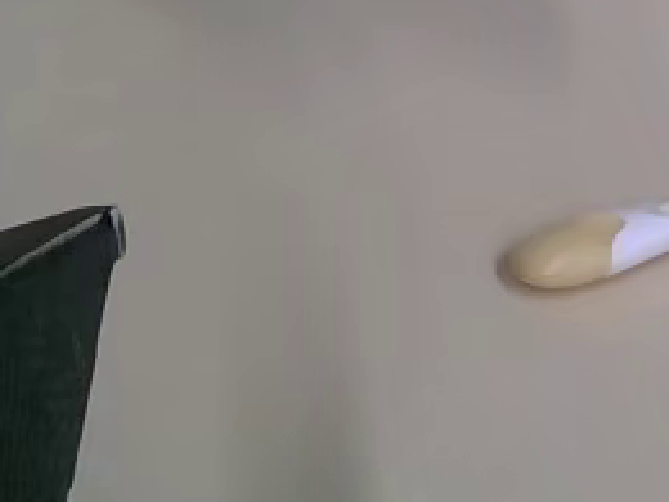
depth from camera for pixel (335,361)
About 183mm.
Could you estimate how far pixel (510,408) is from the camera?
About 188mm.
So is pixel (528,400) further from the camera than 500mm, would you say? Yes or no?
No.
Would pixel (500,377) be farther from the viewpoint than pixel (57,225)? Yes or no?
Yes.
